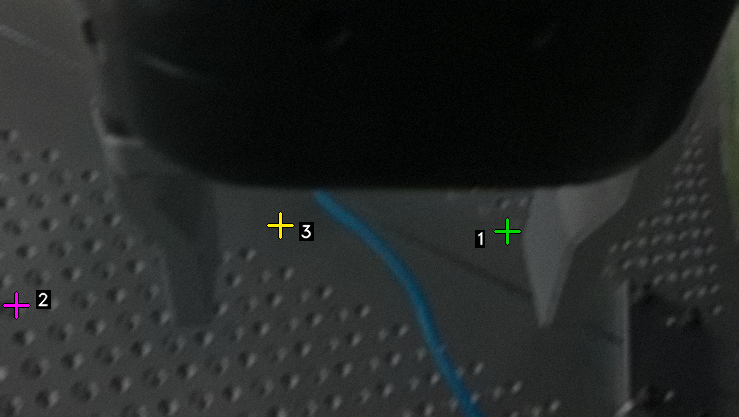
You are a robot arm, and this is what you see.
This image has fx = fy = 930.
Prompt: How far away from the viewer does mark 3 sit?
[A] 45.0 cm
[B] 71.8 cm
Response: [A]

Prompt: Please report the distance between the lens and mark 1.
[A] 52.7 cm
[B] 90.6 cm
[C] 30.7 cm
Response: [A]

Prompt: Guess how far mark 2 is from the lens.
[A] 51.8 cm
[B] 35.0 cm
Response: [B]

